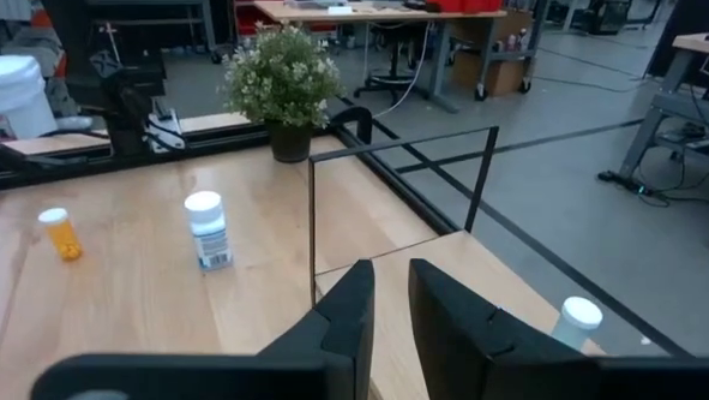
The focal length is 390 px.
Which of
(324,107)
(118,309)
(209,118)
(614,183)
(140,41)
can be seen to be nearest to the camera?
(118,309)

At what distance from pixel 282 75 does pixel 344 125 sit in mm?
237

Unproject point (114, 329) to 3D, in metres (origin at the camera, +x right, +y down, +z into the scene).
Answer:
(-0.240, 0.129, 0.381)

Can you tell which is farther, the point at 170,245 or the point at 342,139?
the point at 342,139

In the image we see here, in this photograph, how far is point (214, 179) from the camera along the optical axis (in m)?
0.627

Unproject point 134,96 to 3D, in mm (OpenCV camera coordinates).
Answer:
(-344, -161, 606)

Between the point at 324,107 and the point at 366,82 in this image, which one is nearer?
the point at 324,107

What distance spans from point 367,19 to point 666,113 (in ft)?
6.063

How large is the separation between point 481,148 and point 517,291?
8.034ft

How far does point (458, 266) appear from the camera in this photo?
414mm

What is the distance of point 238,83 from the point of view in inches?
22.41

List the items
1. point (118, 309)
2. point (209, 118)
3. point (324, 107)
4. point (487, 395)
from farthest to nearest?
point (209, 118)
point (324, 107)
point (118, 309)
point (487, 395)

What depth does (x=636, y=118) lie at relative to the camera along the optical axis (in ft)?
10.811

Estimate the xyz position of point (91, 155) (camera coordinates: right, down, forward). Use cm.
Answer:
(-44.2, -7.5, 64.8)

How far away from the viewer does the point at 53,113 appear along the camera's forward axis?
2.340 m

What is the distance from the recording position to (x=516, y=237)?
1.877 m

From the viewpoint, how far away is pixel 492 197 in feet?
7.118

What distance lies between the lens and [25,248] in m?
0.473

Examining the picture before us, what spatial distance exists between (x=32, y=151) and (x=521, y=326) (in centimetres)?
83.5

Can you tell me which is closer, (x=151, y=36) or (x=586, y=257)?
(x=586, y=257)

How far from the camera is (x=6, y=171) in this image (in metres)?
0.588

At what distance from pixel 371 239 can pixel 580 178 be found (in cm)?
235.0

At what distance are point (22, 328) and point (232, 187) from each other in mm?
306
